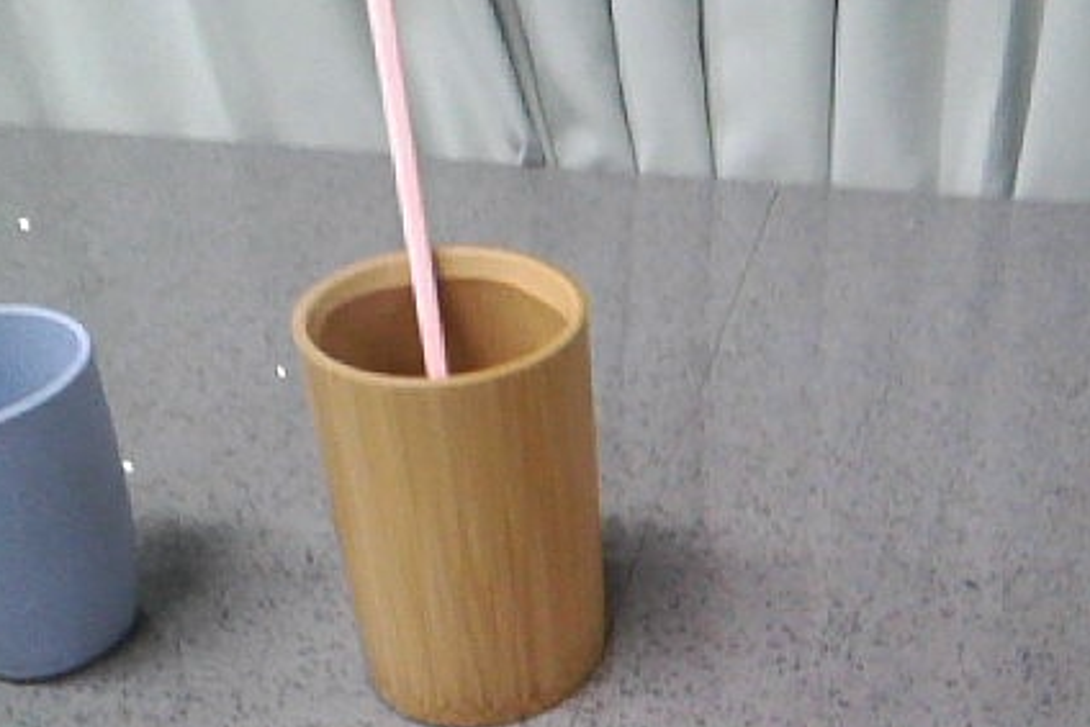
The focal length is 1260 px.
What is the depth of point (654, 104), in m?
0.754
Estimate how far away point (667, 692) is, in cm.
41.6
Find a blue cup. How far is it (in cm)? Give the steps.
Location: (19, 535)
Endpoints: (19, 306), (19, 679)
Size in the image = 679 − 306 = 373 px
Real size ≈ 12.0 cm
Distance = focal length × real size ÷ size in the image = 1260 × 12.0 ÷ 373 = 40.5 cm
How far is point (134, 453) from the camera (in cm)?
52.9
